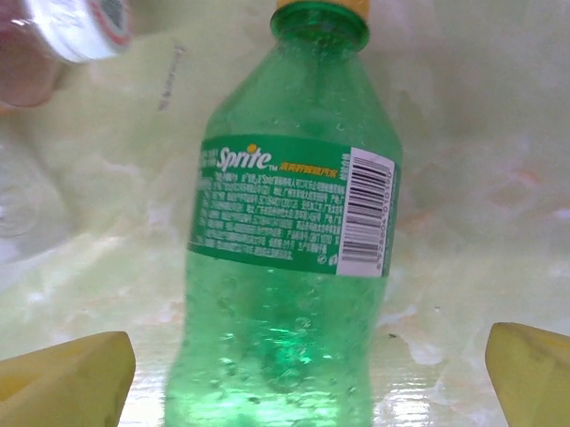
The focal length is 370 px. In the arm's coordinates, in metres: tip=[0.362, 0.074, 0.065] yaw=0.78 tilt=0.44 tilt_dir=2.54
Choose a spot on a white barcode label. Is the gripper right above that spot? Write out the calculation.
White barcode label: pixel (369, 195)
Going straight down, the gripper lands at: (309, 345)
Error right in the image ~ 0.017 m
Error up in the image ~ 0.038 m
Image right, in the arm's axes = (cos(yaw), sin(yaw)) = (cos(0.78), sin(0.78)) = (0.711, 0.703)
Image up, in the arm's axes = (-sin(yaw), cos(yaw)) = (-0.703, 0.711)
Move = error right * image right + error up * image up = 0.017 * (0.711, 0.703) + 0.038 * (-0.703, 0.711) = (-0.015, 0.039) m
Goal = tip + move = (0.362, 0.074) + (-0.015, 0.039) = (0.347, 0.113) m
Distance to move = sqrt((-0.015)**2 + 0.039**2) = 0.042 m
Lined up (within 0.02 m)? 0.042 >= 0.02, so no
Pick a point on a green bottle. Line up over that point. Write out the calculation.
Green bottle: pixel (292, 235)
Going straight down, the gripper lands at: (309, 345)
Error right in the image ~ -0.002 m
Error up in the image ~ 0.029 m
Image right, in the arm's axes = (cos(yaw), sin(yaw)) = (cos(0.78), sin(0.78)) = (0.711, 0.703)
Image up, in the arm's axes = (-sin(yaw), cos(yaw)) = (-0.703, 0.711)
Move = error right * image right + error up * image up = -0.002 * (0.711, 0.703) + 0.029 * (-0.703, 0.711) = (-0.022, 0.019) m
Goal = tip + move = (0.362, 0.074) + (-0.022, 0.019) = (0.340, 0.093) m
Distance to move = sqrt((-0.022)**2 + 0.019**2) = 0.029 m
Already lined up (within 0.02 m)? 0.029 >= 0.02, so no
